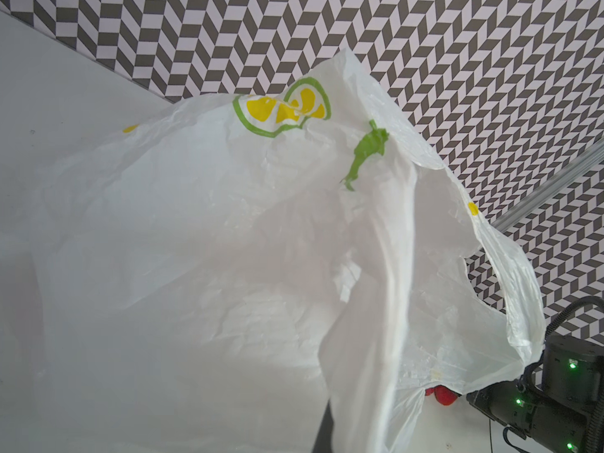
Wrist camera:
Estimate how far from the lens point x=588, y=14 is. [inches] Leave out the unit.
17.1
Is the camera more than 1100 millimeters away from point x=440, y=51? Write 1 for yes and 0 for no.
0
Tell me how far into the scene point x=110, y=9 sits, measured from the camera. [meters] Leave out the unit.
0.382
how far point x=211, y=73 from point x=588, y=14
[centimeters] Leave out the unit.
62.9
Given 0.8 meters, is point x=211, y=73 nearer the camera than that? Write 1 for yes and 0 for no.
1
